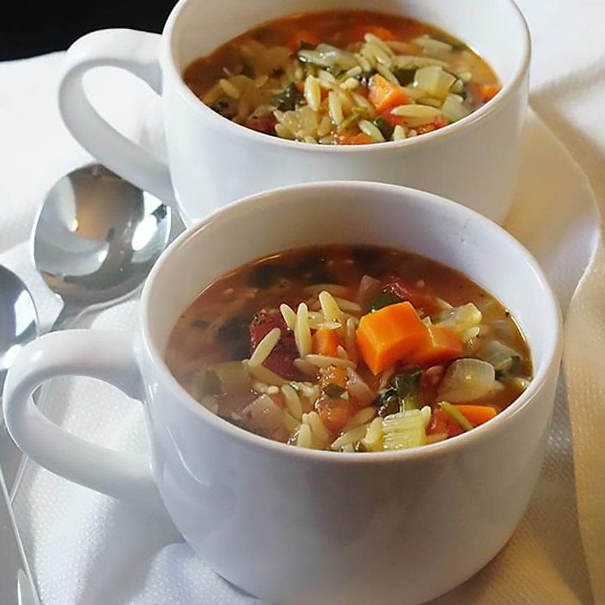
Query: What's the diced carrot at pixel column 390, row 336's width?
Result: It's about 0.7 inches across.
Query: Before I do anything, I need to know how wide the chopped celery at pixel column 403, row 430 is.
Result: 0.4 inches wide.
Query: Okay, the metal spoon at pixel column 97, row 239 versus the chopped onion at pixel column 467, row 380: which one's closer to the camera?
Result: That would be the chopped onion.
